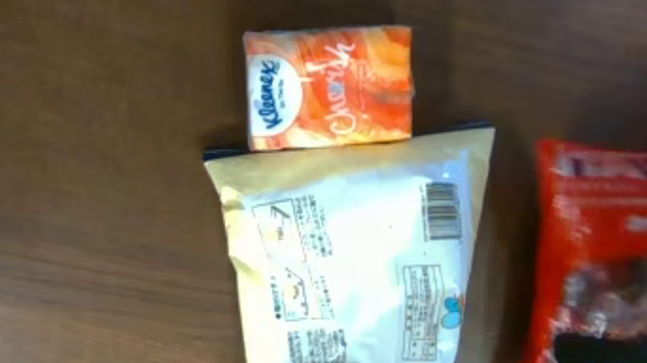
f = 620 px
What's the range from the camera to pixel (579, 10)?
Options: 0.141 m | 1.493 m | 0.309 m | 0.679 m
0.309 m
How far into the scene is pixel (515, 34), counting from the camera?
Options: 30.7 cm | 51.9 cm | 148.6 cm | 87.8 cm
30.7 cm
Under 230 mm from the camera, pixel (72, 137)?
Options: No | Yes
No
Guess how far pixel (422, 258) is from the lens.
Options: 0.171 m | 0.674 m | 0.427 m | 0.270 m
0.270 m
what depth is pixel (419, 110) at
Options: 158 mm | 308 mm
308 mm
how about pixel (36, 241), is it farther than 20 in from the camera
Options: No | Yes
No
